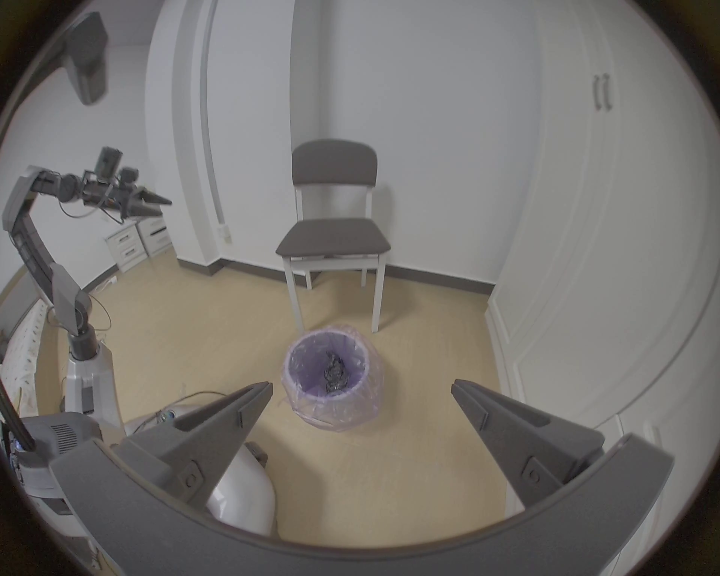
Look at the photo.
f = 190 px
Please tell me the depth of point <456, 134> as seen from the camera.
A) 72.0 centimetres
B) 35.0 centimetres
A) 72.0 centimetres
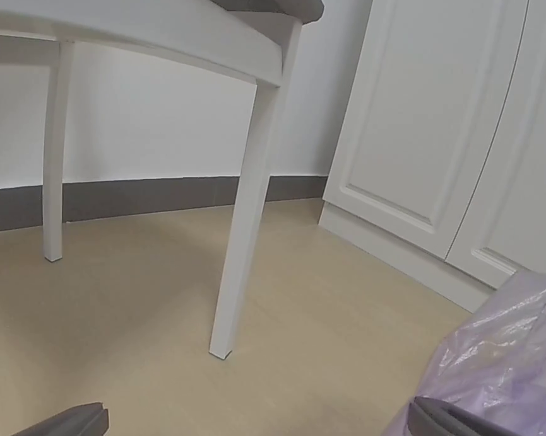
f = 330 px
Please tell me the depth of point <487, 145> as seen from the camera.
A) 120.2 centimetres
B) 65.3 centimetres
B) 65.3 centimetres
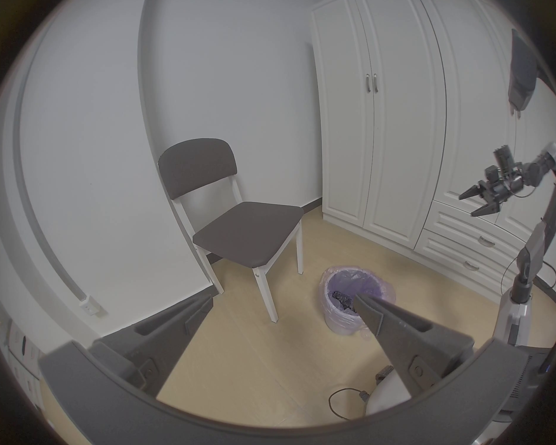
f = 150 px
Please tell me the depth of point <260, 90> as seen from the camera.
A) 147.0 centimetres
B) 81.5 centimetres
B) 81.5 centimetres
